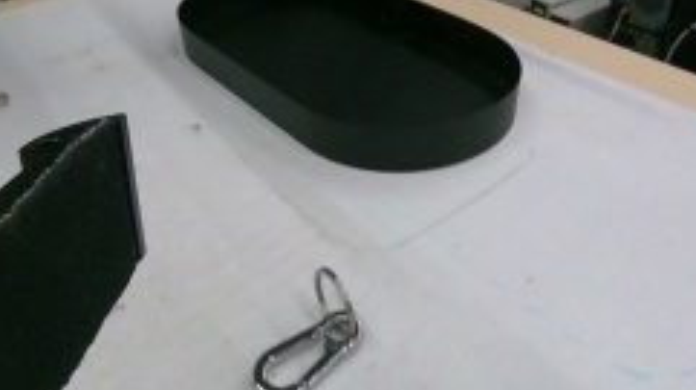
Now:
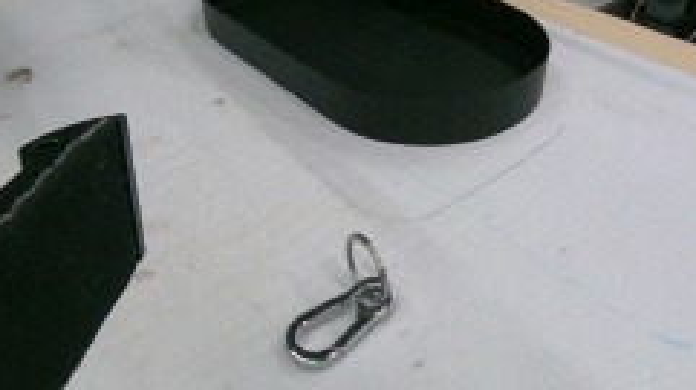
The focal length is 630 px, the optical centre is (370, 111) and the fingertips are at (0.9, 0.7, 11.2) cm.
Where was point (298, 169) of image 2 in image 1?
[271, 197]
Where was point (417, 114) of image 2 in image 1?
[390, 139]
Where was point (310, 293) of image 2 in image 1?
[280, 326]
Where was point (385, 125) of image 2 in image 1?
[358, 151]
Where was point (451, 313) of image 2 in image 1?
[418, 345]
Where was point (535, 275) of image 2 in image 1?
[501, 306]
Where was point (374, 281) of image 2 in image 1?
[341, 314]
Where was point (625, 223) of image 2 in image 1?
[591, 252]
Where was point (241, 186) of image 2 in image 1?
[214, 215]
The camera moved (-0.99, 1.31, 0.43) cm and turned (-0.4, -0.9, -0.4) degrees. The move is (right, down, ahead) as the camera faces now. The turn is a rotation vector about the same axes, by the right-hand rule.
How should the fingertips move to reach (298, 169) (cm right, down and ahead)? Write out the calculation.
In image 1: (271, 197)
Lens distortion: small
With the camera's turn undone = (271, 197) rotated by (0.4, 0.9, 0.4) degrees = (281, 192)
Parallax in y = 192 - 169 = 23 px
Pixels from centre = 192 - 111 = 81 px
Depth = (focal length * move down - pixels from centre * move ahead) / parallax = (630 * 1.31 - 81 * 0.43) / 23 = (825.3 - 34.83) / 23 = 790.47 / 23 = 34.4 cm
Right of the camera = (x - centre x) * depth / focal length = (298 - 370) * 34.4 / 630 = -3.9 cm
Down from the camera = (y - centre y) * depth / focal length = (169 - 111) * 34.4 / 630 = 3.2 cm
From the fingertips = (right, down, depth) - fingertips = (-3.9, 3.2, 34.4) - (0.9, 0.7, 11.2) = (-4.8, 2.5, 23.2) cm
Between the fingers? no
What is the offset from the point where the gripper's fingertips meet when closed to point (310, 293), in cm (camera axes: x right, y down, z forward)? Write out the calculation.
In image 1: (280, 326)
Lens distortion: small
With the camera's turn undone = (280, 326) rotated by (0.4, 0.9, 0.4) degrees = (289, 320)
Parallax in y = 320 - 293 = 27 px
Pixels from centre = 320 - 111 = 209 px
Depth = (focal length * move down - pixels from centre * move ahead) / parallax = (630 * 1.31 - 209 * 0.43) / 27 = (825.3 - 89.87) / 27 = 735.43 / 27 = 27.2 cm
Right of the camera = (x - centre x) * depth / focal length = (310 - 370) * 27.2 / 630 = -2.6 cm
Down from the camera = (y - centre y) * depth / focal length = (293 - 111) * 27.2 / 630 = 7.9 cm
From the fingertips = (right, down, depth) - fingertips = (-2.6, 7.9, 27.2) - (0.9, 0.7, 11.2) = (-3.5, 7.2, 16.0) cm
Between the fingers? no
